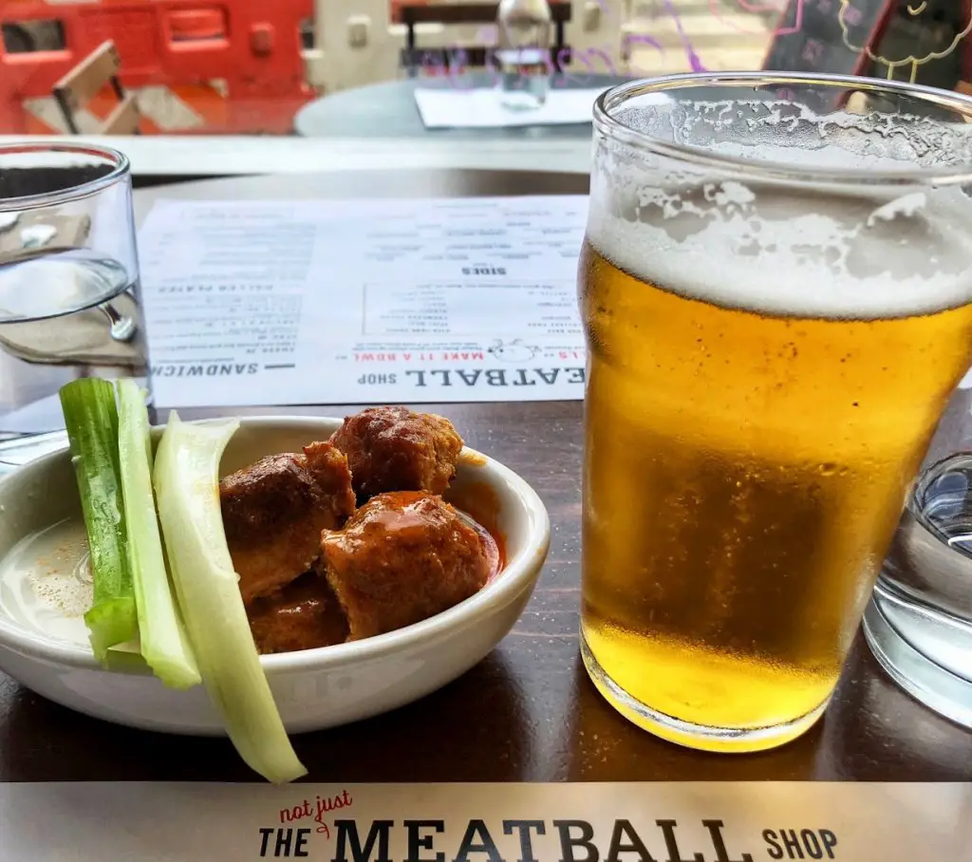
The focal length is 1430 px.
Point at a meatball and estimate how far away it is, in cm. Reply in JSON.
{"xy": [402, 561], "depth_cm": 37.1}
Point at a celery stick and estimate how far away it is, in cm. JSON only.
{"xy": [216, 595], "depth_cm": 36.2}
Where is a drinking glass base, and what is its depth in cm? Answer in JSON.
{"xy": [687, 728], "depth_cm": 37.8}
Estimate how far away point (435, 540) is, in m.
0.38
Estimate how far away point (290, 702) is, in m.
0.36
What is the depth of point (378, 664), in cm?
35.6
